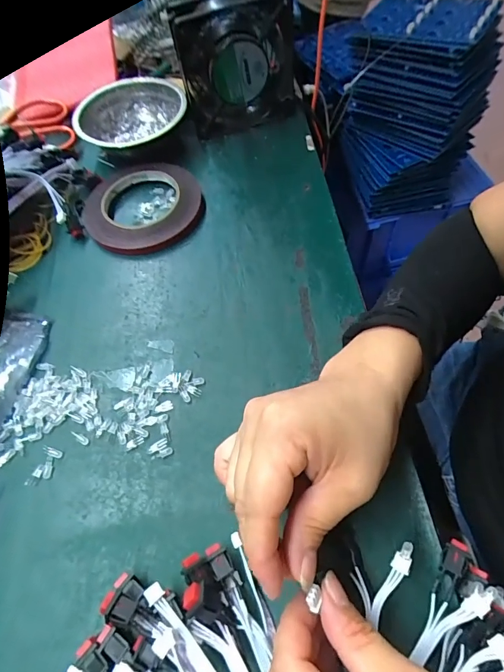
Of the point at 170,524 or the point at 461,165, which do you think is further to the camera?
the point at 461,165

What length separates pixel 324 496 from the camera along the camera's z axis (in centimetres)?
18.2

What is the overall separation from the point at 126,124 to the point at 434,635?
1.889 ft

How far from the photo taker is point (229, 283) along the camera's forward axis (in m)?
0.35

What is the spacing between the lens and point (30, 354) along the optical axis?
318mm

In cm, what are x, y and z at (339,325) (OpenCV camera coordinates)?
(7.3, -0.9, 31.8)

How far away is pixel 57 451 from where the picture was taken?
0.929 feet

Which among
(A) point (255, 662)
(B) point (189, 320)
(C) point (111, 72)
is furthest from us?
(C) point (111, 72)

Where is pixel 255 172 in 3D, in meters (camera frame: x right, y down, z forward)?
(0.004, -0.183, 0.428)

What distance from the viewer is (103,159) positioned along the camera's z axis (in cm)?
45.5

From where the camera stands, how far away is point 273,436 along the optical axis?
0.17 meters

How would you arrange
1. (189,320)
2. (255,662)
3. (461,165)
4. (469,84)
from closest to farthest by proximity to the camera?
(255,662) < (189,320) < (469,84) < (461,165)

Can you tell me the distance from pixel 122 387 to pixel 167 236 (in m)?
0.16

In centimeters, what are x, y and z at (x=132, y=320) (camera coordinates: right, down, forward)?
(-10.6, -1.4, 33.9)

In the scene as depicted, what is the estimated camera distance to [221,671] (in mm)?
201

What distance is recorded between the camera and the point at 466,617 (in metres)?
0.20

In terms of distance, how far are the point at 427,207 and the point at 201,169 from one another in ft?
1.84

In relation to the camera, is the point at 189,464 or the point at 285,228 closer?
the point at 189,464

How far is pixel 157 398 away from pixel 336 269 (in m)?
0.19

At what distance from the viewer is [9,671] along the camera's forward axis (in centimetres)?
22.4

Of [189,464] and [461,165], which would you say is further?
[461,165]

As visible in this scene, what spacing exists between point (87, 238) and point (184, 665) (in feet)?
1.19

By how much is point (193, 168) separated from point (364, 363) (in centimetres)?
32.0
